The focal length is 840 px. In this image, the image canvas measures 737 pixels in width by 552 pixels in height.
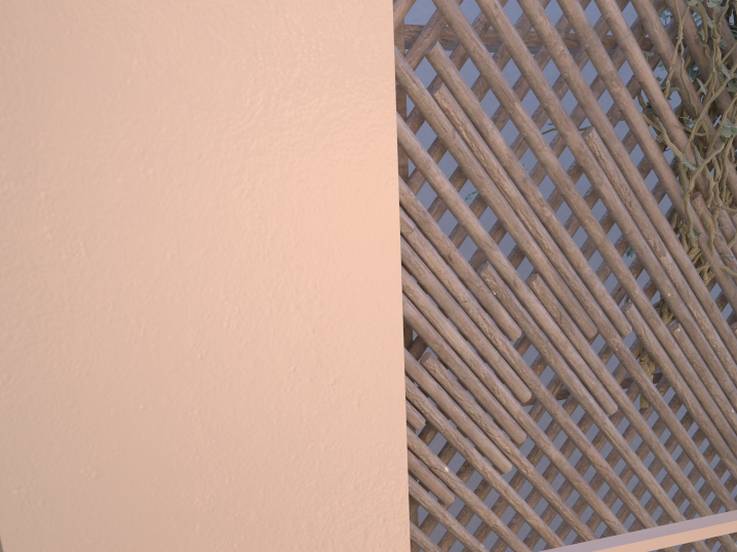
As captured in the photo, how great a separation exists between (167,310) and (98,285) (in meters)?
0.02

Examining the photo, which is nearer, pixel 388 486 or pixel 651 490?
pixel 388 486

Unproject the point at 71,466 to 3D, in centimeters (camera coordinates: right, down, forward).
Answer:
(-10, 6, 27)

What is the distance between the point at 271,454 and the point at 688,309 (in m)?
2.32

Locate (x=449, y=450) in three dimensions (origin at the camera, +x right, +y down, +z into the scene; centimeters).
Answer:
(20, 40, 210)

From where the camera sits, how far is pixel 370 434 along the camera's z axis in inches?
12.4

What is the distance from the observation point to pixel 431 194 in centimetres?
373

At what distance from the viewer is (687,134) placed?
95.1 inches

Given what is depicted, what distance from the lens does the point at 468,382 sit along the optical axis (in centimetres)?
206

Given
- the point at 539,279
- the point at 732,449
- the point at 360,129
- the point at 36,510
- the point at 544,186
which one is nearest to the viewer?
the point at 36,510

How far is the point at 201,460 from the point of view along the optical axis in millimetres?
288

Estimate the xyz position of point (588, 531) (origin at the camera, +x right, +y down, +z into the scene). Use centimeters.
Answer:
(61, 65, 227)

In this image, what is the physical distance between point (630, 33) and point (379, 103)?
2089 millimetres

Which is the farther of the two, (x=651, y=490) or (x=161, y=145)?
(x=651, y=490)

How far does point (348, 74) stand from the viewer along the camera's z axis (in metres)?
0.31

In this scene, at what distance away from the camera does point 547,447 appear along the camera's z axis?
2186 millimetres

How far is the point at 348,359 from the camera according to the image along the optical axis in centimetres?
31

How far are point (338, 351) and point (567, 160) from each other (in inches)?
149

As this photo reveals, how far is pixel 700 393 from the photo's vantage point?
2467mm

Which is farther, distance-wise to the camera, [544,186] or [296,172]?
[544,186]

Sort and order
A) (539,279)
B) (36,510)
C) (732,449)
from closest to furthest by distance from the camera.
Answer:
(36,510)
(539,279)
(732,449)

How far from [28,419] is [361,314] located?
0.12 metres

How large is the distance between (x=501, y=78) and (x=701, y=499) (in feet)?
4.22
